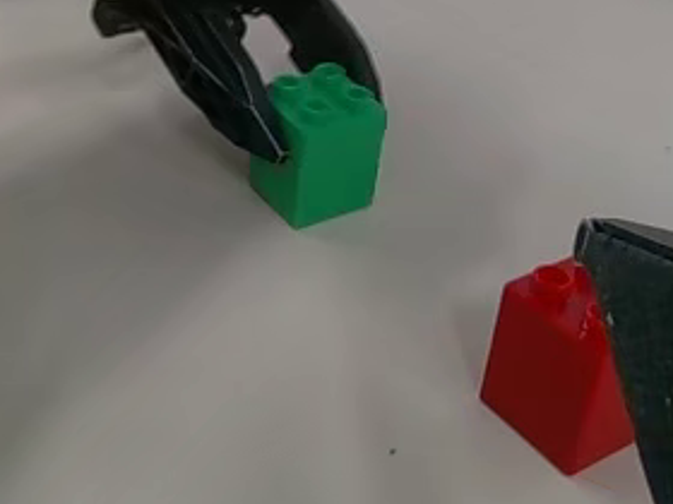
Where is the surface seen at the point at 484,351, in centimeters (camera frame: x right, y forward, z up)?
(4.0, 27.3, -2.7)

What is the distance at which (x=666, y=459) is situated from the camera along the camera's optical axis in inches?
3.60

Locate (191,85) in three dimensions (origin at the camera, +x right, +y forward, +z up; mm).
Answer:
(-48, 309, 56)

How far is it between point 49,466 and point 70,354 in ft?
0.142

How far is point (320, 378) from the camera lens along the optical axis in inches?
10.25

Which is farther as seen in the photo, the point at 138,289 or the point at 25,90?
the point at 25,90

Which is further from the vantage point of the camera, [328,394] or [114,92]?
[114,92]

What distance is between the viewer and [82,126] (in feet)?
1.233

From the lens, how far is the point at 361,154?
0.313 metres

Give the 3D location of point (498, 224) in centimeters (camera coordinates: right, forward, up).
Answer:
(5.4, 32.8, 1.0)

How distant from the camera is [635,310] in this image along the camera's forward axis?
0.097 m

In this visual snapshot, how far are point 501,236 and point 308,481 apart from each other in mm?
126

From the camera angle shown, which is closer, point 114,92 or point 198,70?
point 198,70

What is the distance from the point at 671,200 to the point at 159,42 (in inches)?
7.31

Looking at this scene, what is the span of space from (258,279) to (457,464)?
9.1 centimetres

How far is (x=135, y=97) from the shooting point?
399 mm

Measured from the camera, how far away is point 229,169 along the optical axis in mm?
352

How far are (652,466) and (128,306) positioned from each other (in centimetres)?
21.1

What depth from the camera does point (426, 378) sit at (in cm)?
26.3

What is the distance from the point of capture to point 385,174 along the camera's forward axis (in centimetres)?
35.4
